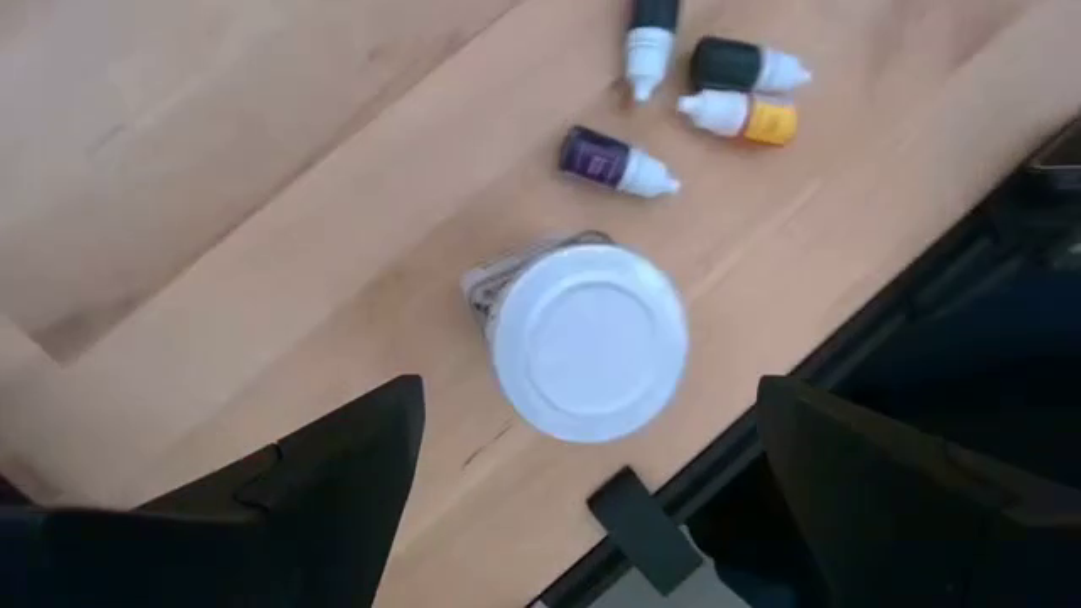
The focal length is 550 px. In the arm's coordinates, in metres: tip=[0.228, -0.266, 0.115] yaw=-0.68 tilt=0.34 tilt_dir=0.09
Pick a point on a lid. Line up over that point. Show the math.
Lid: pixel (592, 320)
Spot straight below the gripper: (571, 384)
Error right in the picture ≈ 0.005 m
Error up in the picture ≈ 0.014 m
Picture right, in the arm's axes = (cos(yaw), sin(yaw)) = (cos(-0.68), sin(-0.68)) = (0.778, -0.629)
Picture up, in the arm's axes = (-sin(yaw), cos(yaw)) = (0.629, 0.778)
Move = error right × picture right + error up × picture up = 0.005 × (0.778, -0.629) + 0.014 × (0.629, 0.778) = (0.013, 0.008) m
Goal = tip + move = (0.228, -0.266) + (0.013, 0.008) = (0.241, -0.258) m
Distance to move = √(0.013² + 0.008²) = 0.015 m
Lined up to begin with (within 0.02 m)? 0.015 < 0.02, so yes
